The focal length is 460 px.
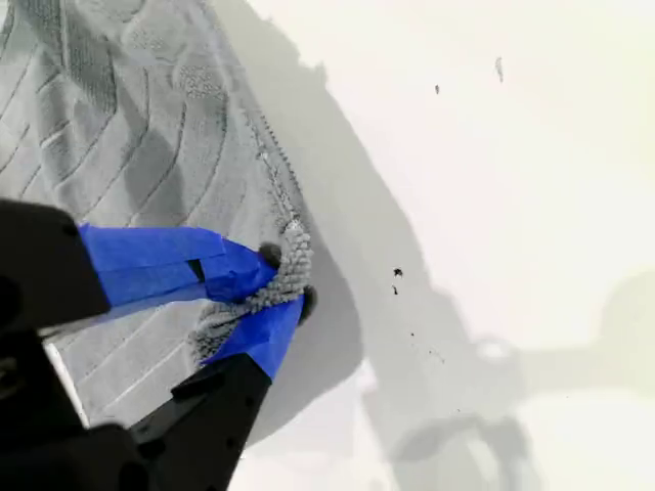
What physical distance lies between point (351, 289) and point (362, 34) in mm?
110

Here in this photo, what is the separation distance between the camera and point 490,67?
0.172 meters

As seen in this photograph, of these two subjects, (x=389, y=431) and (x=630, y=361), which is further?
(x=389, y=431)

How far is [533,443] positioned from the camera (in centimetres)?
18.8

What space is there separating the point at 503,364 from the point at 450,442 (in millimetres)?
45

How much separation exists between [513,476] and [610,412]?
0.161 feet

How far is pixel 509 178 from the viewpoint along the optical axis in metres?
0.175

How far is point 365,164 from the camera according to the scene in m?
0.200

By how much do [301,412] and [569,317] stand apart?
0.139m

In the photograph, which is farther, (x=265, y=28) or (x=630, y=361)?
(x=265, y=28)

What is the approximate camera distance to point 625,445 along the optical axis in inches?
6.75

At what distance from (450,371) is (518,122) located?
0.105m

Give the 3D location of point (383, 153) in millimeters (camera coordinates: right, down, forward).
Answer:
(22, -38, 195)

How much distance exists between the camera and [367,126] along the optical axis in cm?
19.6

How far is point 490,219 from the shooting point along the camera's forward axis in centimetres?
18.0

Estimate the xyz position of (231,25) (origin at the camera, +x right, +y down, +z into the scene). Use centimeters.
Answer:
(-4.7, -10.3, 21.9)

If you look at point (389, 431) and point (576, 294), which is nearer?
point (576, 294)

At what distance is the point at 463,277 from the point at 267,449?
15.0 centimetres

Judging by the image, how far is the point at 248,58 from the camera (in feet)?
0.715

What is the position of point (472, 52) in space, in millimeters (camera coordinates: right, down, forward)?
(53, -72, 174)

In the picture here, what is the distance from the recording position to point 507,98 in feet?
0.560
